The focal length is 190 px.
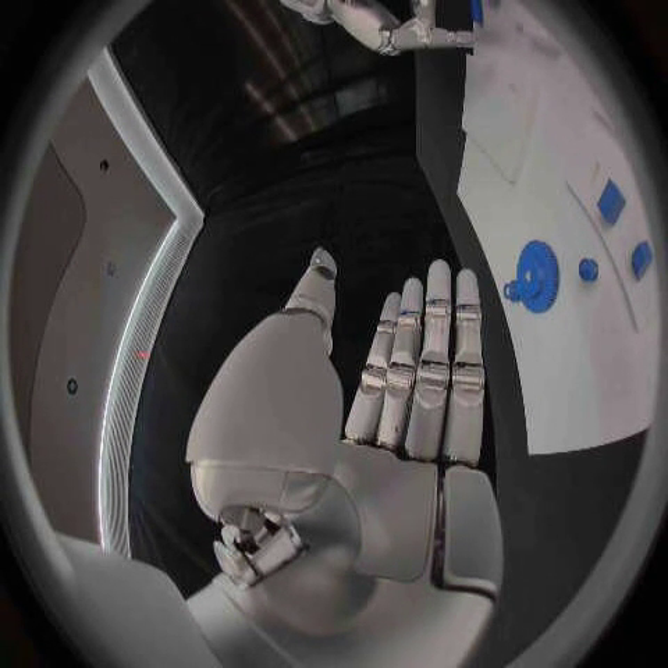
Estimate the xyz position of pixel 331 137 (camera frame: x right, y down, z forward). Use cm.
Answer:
(-2.4, -102.0, 96.8)

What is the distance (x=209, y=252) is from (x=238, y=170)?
538mm

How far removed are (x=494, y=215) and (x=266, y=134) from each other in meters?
1.344

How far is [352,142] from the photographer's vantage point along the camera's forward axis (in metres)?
0.993

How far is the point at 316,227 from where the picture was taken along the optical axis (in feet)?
3.051

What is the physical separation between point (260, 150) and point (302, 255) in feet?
2.602

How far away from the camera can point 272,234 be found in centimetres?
100.1

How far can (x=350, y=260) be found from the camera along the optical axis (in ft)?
2.653

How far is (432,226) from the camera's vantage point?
771 millimetres

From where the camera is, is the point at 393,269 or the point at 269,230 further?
the point at 269,230

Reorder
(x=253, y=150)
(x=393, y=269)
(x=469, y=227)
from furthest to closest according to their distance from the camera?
(x=253, y=150)
(x=393, y=269)
(x=469, y=227)

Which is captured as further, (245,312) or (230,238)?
(230,238)

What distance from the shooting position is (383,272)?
75.0 centimetres

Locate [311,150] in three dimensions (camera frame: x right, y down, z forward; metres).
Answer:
(-0.166, -0.990, 1.042)

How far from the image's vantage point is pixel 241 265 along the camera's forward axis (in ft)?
3.233

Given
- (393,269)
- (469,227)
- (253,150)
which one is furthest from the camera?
(253,150)

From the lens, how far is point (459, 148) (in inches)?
9.55

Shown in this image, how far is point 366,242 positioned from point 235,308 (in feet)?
2.281

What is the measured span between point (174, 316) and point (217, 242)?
52.2 centimetres

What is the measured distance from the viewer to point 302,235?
93.3cm

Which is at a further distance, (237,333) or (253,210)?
(253,210)

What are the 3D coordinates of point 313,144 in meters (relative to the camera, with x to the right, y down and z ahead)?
(-0.144, -1.007, 1.005)

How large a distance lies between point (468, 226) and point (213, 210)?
183.0 cm
